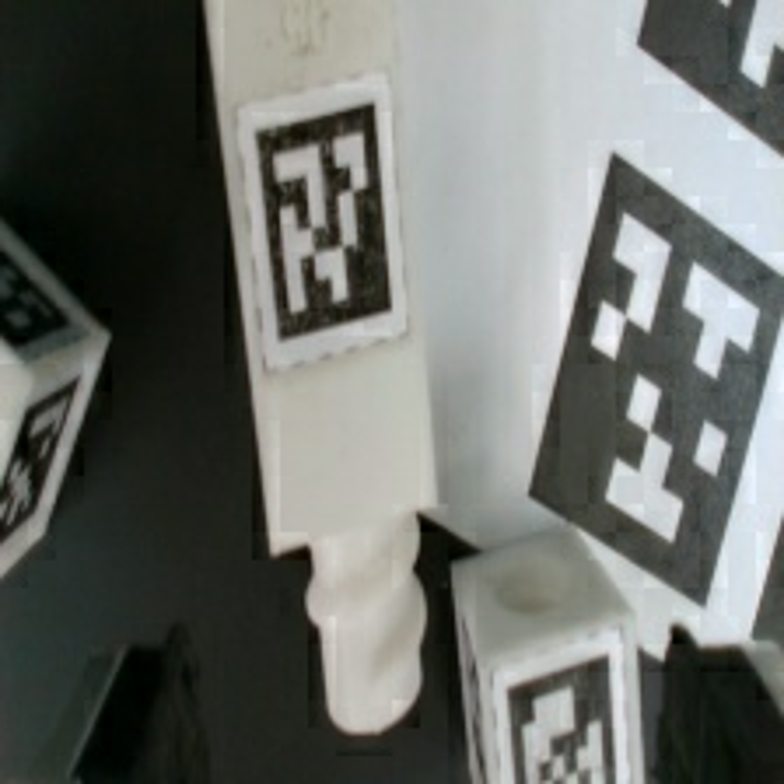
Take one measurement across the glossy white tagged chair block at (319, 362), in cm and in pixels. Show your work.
Real span ≈ 3.0 cm
Endpoints: (249, 369), (420, 354)
Apparent span = √((420 − 249)² + (369 − 354)²) = 172 px
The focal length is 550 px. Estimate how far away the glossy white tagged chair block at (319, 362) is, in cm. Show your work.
Distance from the camera = focal length × real span ÷ apparent span = 550 × 3.0 ÷ 172 = 9.6 cm
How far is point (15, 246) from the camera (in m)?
0.119
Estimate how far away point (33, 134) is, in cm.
12.0
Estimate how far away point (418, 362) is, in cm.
10.0
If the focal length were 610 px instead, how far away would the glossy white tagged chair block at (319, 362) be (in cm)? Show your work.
Distance from the camera = focal length × real span ÷ apparent span = 610 × 3.0 ÷ 172 = 10.6 cm
